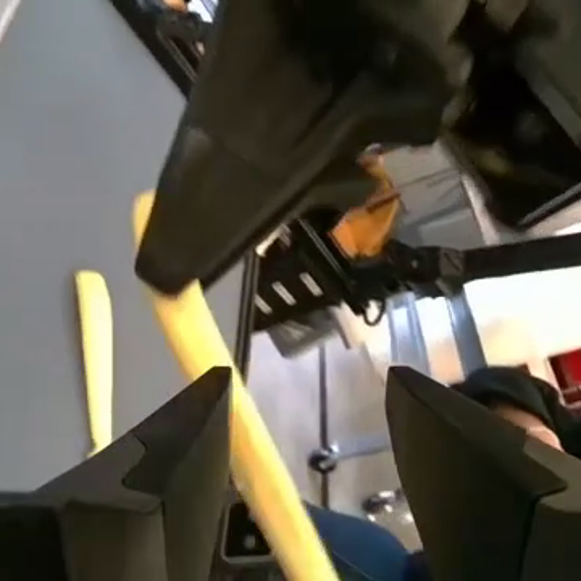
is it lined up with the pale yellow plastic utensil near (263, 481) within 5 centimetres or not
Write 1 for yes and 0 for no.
1
